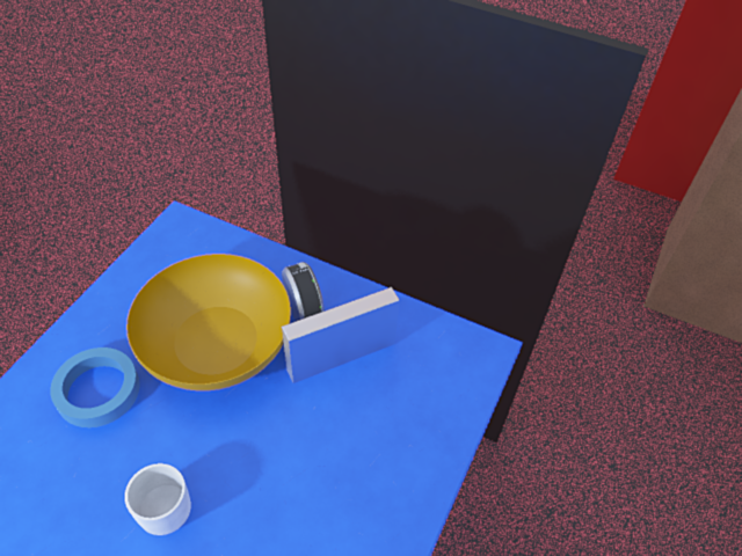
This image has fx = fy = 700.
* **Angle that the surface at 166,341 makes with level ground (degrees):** 28°
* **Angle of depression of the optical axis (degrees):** 51°
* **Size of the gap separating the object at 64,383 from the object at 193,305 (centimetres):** 1.6 centimeters
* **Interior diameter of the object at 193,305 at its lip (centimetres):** 20.9 centimeters
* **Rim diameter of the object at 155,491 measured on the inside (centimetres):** 5.9 centimeters
